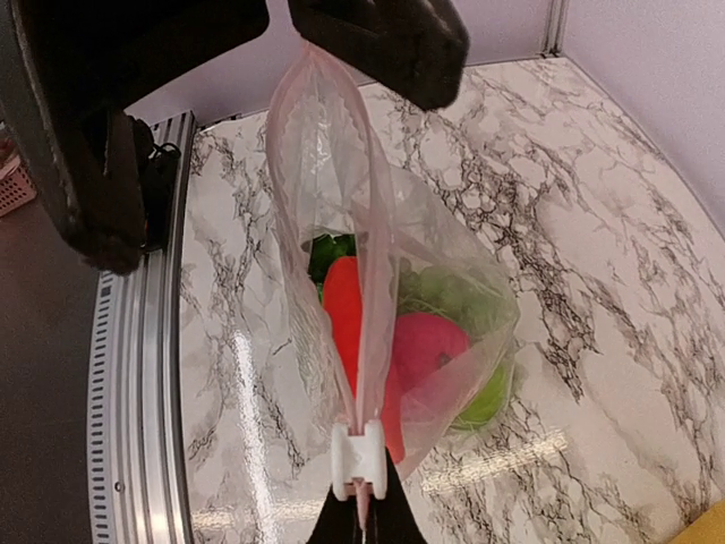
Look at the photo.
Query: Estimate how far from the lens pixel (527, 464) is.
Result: 29.2 cm
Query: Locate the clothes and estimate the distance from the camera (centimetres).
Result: I don't see any clothes in this image.
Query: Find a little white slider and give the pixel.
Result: (359, 457)
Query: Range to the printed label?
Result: I can't tell, because I don't see any printed label.
